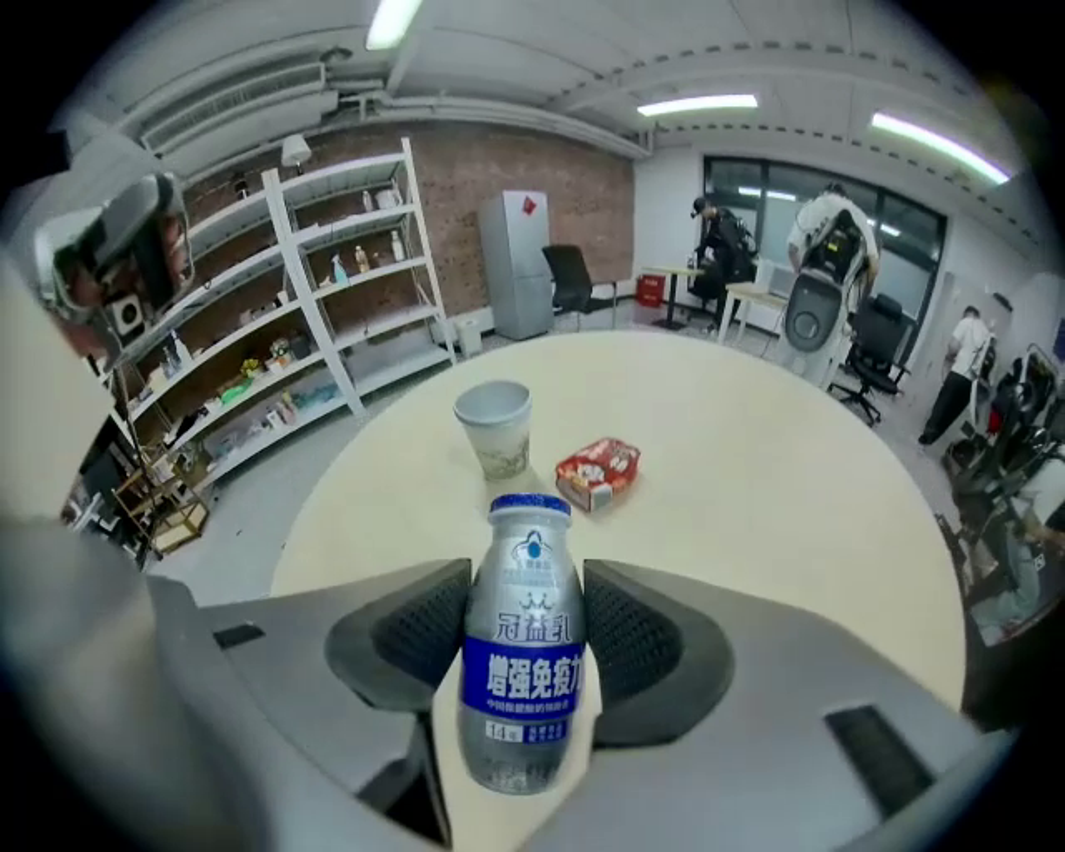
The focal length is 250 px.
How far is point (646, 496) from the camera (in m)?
0.249
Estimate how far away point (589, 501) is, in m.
0.240
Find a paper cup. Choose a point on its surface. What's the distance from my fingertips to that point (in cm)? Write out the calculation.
Where the fingertips would meet: pixel (511, 556), depth ≈ 10.7 cm
Paper cup: pixel (496, 425), depth ≈ 24.0 cm
Forward = object depth - fingertip depth = 24.0 - 10.7 = 13.3 cm
Right of the fingertips ≈ -2.2 cm
Down from the fingertips ≈ -6.6 cm
Distance = sqrt(forward^2 + right^2 + down^2) = sqrt(13.3^2 + (-2.2)^2 + (-6.6)^2) = 15.0 cm
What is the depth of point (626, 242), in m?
3.590
